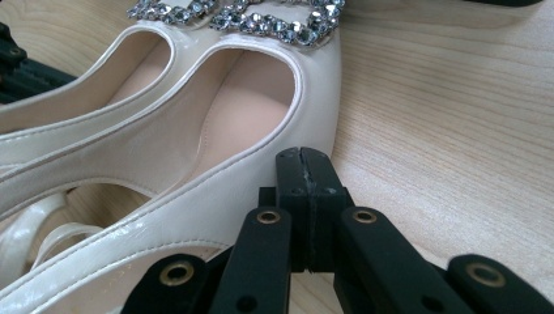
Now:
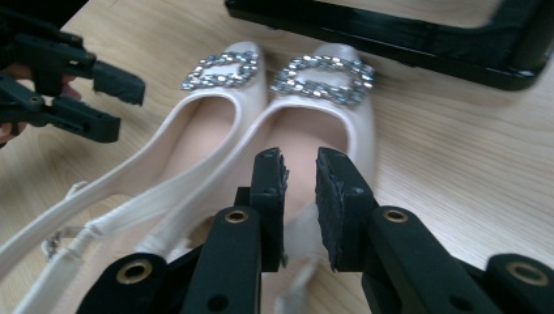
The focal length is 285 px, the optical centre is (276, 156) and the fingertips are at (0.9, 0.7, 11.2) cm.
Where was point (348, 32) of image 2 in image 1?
out of view
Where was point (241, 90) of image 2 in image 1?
[185, 32]
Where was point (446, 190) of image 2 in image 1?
[436, 137]
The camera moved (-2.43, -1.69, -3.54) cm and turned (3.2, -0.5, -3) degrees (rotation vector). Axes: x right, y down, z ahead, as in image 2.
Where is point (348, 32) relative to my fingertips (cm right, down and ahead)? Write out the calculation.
Match in image 1: out of view, so can't triangulate
Depth by eye ≈ 21.7 cm
Right of the camera = (x - centre x) * depth / focal length = (348 - 276) * 21.7 / 285 = 5.5 cm
Down from the camera = (y - centre y) * depth / focal length = (32 - 156) * 21.7 / 285 = -9.4 cm
From the fingertips = (right, down, depth) - fingertips = (5.5, -9.4, 21.7) - (0.9, 0.7, 11.2) = (4.6, -10.1, 10.5) cm
Between the fingers? no
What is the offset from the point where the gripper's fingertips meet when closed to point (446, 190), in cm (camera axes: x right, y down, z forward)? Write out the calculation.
Match in image 1: (436, 137)
Lens distortion: small
Corrected for the turn = (436, 137) rotated by (-3.2, 0.5, 3) degrees = (439, 161)
Parallax in y = 161 - 190 = -29 px
Pixels from centre = 161 - 156 = 5 px
Depth = (focal length * move down - pixels from centre * move ahead) / parallax = (285 * (-1.69) - 5 * (-3.54)) / (-29) = (-481.65 - (-17.7)) / (-29) = -463.95 / (-29) = 16.0 cm
Right of the camera = (x - centre x) * depth / focal length = (446 - 276) * 16.0 / 285 = 9.5 cm
Down from the camera = (y - centre y) * depth / focal length = (190 - 156) * 16.0 / 285 = 1.9 cm
From the fingertips = (right, down, depth) - fingertips = (9.5, 1.9, 16.0) - (0.9, 0.7, 11.2) = (8.6, 1.2, 4.8) cm
Between the fingers? no
